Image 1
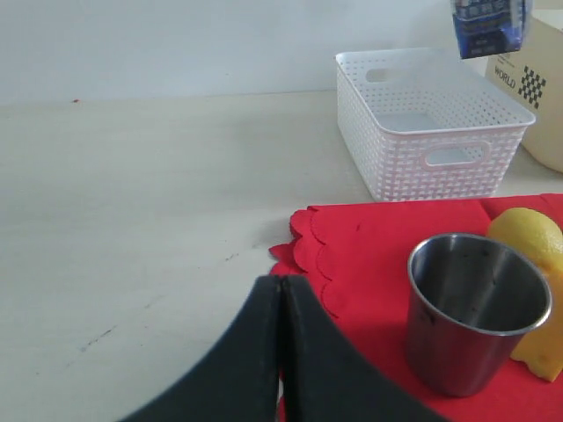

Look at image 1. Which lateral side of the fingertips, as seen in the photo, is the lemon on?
right

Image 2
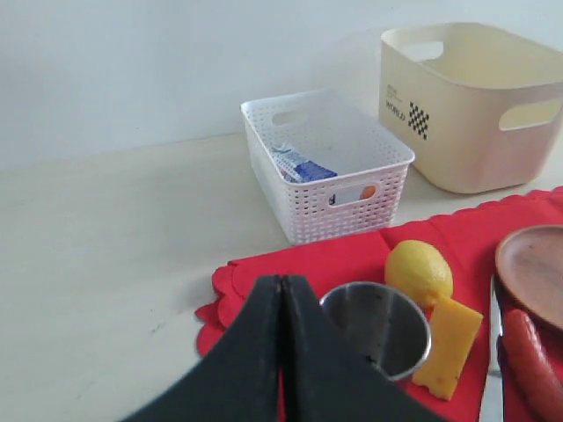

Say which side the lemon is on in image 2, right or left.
right

